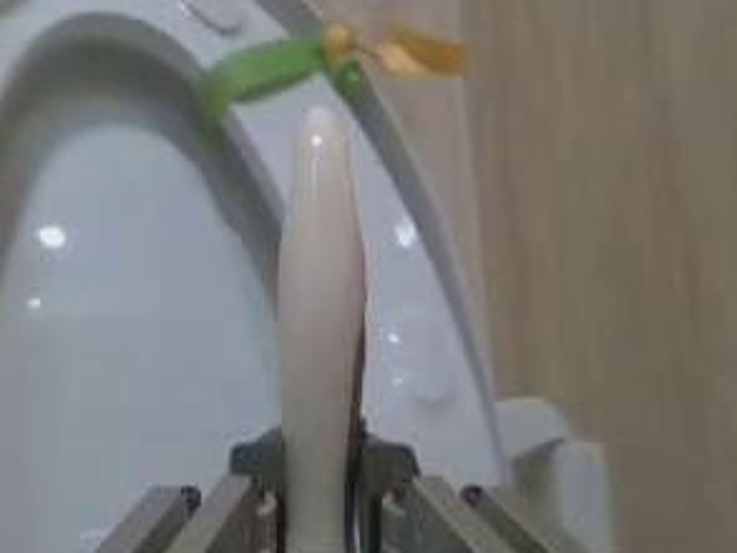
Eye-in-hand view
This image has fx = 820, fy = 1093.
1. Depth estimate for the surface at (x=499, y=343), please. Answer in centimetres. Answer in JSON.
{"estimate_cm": 89.2}
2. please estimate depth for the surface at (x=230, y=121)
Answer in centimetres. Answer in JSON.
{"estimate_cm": 48.1}
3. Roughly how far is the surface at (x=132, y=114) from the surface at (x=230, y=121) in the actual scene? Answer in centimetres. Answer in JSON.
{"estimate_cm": 6.3}
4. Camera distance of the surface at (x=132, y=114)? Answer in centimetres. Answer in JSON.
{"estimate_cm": 48.9}
